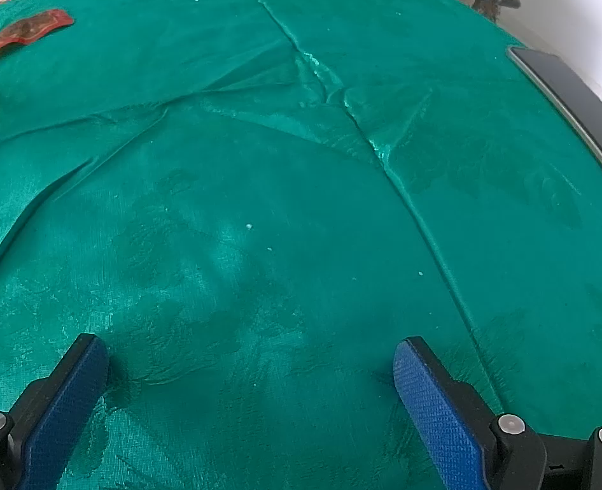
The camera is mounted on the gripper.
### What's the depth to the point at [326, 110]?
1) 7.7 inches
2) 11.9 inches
1)

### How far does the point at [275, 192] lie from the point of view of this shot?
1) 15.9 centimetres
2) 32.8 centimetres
1)

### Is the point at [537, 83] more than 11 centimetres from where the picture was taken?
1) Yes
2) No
1)

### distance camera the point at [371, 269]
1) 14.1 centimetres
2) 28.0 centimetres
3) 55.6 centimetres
1)

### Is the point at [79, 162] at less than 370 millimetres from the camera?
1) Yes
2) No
1)

